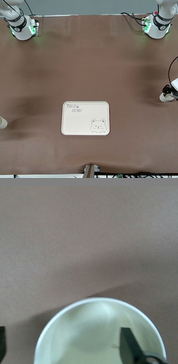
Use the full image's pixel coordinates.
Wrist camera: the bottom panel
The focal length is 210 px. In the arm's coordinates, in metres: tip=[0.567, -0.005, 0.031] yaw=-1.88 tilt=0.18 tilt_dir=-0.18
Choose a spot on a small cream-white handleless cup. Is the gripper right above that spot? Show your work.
Small cream-white handleless cup: pixel (98, 345)
Spot straight below the gripper: (65, 329)
Error right in the picture ≈ 0.031 m
Error up in the picture ≈ -0.016 m
Picture right, in the arm's axes = (cos(yaw), sin(yaw)) = (cos(-1.88), sin(-1.88)) = (-0.304, -0.953)
Picture up, in the arm's axes = (-sin(yaw), cos(yaw)) = (0.953, -0.304)
Move = error right · picture right + error up · picture up = 0.031 · (-0.304, -0.953) + (-0.016) · (0.953, -0.304) = (-0.025, -0.025) m
Goal = tip + move = (0.567, -0.005) + (-0.025, -0.025) = (0.542, -0.030) m
Distance to move = √((-0.025)² + (-0.025)²) = 0.035 m
Lined up (within 0.02 m)? 0.035 ≥ 0.02, so no
